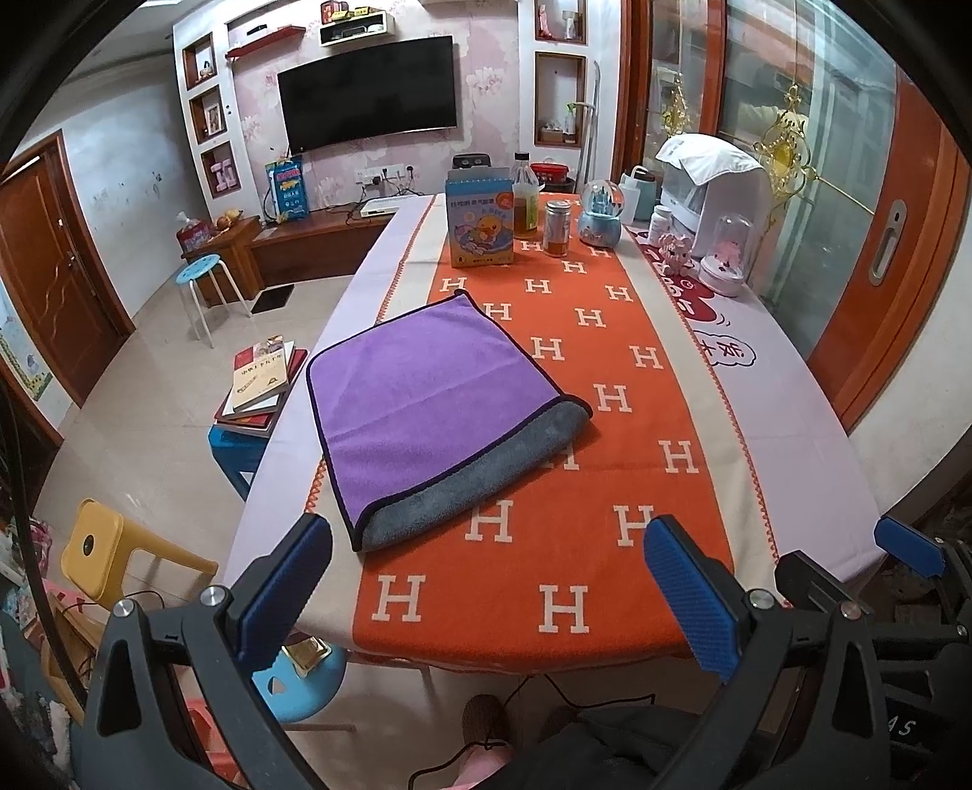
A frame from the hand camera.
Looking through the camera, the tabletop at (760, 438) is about 40.7 centimeters away.
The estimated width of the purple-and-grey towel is 29.2 centimeters.
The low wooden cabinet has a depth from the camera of 196.8 centimeters.
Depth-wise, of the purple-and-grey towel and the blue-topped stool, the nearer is the purple-and-grey towel.
